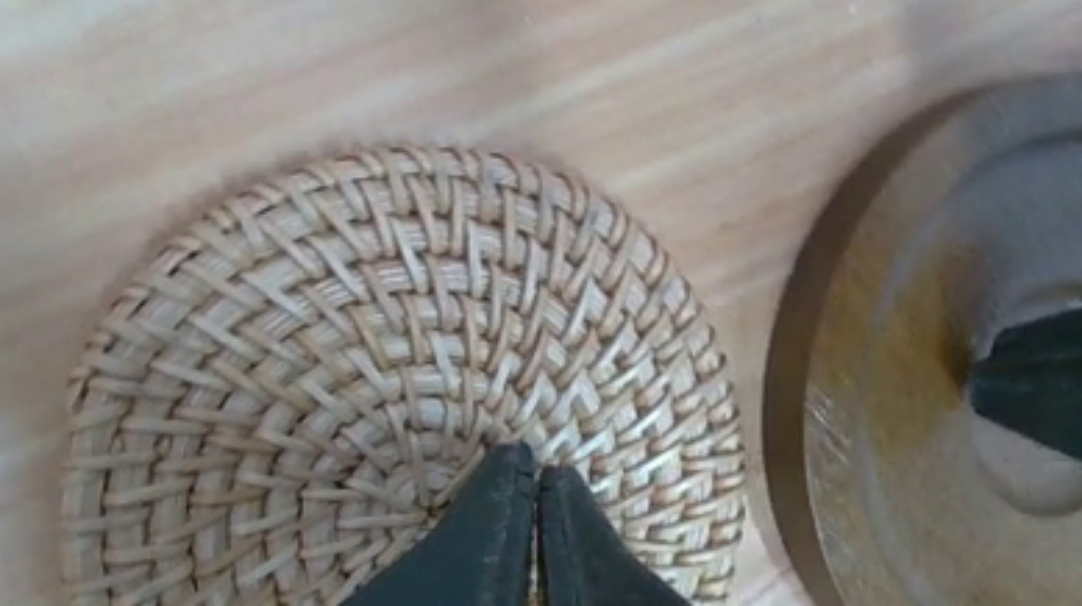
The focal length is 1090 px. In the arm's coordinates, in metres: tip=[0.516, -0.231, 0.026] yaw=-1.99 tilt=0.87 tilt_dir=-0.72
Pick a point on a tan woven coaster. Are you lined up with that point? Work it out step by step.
Tan woven coaster: at (321, 357)
Spot straight below the gripper: (507, 462)
Offset right in the image ≈ -0.028 m
Offset up in the image ≈ 0.016 m
Image right, in the arm's axes = (cos(yaw), sin(yaw)) = (cos(-1.99), sin(-1.99)) = (-0.407, -0.913)
Image up, in the arm's axes = (-sin(yaw), cos(yaw)) = (0.913, -0.407)
Move = offset right · image right + offset up · image up = -0.028 · (-0.407, -0.913) + 0.016 · (0.913, -0.407) = (0.026, 0.019) m
Target = tip + move = (0.516, -0.231) + (0.026, 0.019) = (0.542, -0.212) m
Distance to move = √(0.026² + 0.019²) = 0.032 m
Lined up (within 0.02 m)? 0.032 ≥ 0.02, so no
